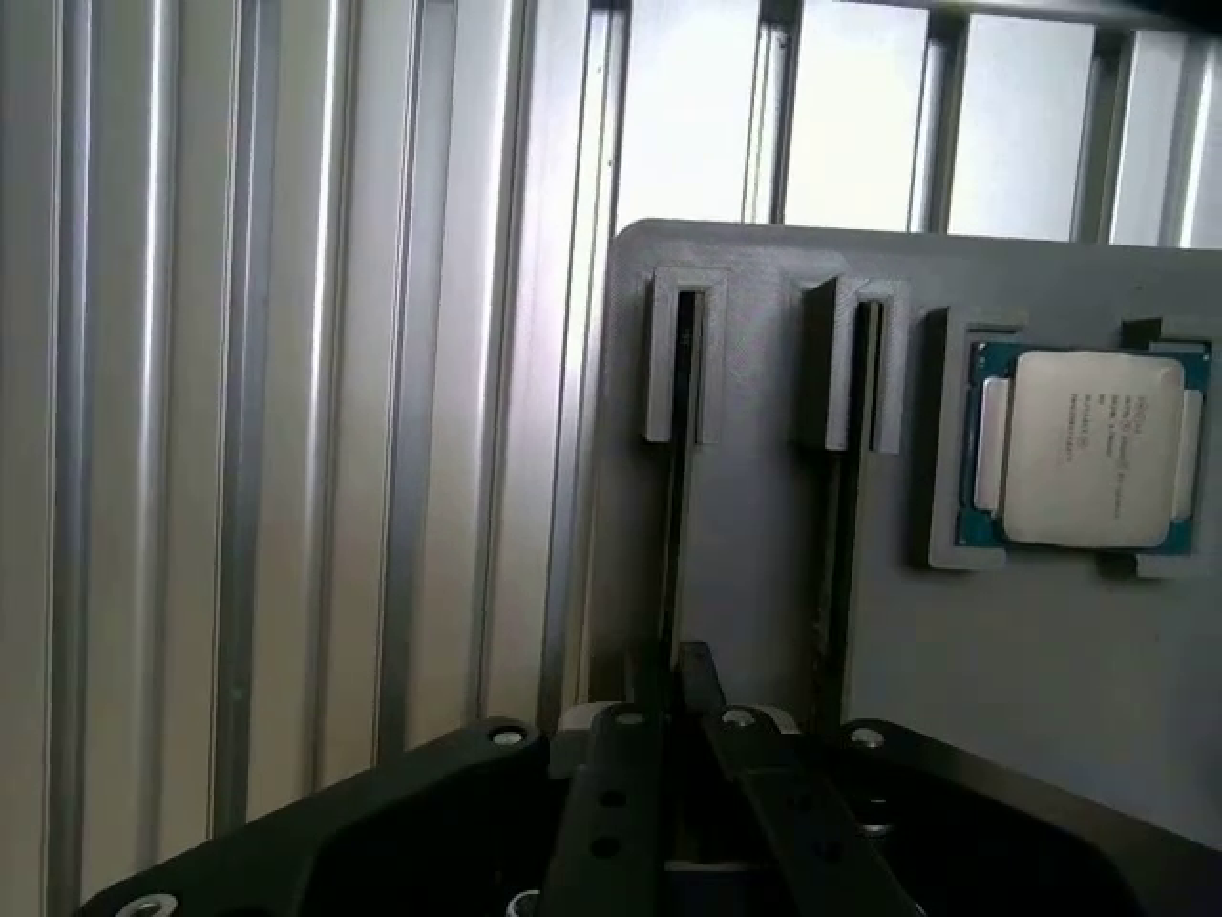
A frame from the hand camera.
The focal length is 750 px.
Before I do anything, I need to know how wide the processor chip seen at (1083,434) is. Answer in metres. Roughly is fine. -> Roughly 0.05 m.
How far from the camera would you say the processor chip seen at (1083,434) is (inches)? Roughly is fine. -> It's roughly 6 in from the lens.
